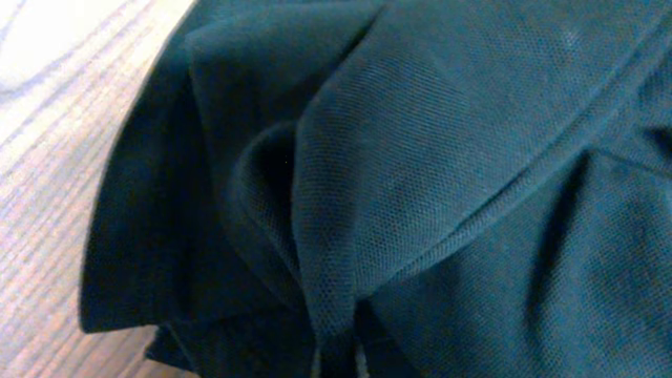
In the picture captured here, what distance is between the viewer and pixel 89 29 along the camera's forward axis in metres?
0.171

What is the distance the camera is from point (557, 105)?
0.095 meters

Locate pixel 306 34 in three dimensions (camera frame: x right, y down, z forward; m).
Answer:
(-0.011, -0.054, 0.118)

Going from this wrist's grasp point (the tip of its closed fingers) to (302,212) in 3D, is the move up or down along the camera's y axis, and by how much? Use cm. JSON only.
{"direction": "up", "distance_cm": 2.8}

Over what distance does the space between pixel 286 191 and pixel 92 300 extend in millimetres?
77

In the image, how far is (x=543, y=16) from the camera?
9.2 cm

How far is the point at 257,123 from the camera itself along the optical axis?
0.121 m

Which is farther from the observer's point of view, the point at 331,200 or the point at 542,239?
the point at 542,239

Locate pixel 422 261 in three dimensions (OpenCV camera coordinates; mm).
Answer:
(23, 20, 95)

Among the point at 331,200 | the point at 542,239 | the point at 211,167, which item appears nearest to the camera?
the point at 331,200

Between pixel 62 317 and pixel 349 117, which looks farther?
pixel 62 317

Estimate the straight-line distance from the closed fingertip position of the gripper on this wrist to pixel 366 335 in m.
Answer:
0.029

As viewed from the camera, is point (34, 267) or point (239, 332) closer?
point (239, 332)

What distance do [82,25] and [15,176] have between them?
82 millimetres

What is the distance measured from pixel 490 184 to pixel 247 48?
0.095 metres

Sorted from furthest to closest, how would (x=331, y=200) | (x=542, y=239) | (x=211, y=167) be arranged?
(x=211, y=167)
(x=542, y=239)
(x=331, y=200)

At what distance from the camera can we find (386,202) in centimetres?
8.4

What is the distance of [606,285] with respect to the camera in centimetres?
10.0

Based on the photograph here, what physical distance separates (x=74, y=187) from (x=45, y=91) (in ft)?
0.192

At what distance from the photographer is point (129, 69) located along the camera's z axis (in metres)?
0.158

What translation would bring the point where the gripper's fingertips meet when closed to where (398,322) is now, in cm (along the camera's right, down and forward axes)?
(1.9, 0.7, 0.8)

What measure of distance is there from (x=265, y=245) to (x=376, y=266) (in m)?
0.042

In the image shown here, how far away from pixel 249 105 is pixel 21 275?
0.393 feet

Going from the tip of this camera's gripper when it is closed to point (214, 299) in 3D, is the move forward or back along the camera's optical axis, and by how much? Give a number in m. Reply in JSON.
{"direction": "forward", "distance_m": 0.023}

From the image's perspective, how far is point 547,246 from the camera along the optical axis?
0.345ft

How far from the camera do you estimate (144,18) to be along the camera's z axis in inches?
6.52

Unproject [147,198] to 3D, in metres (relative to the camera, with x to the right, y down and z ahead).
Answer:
(-0.070, 0.003, 0.125)
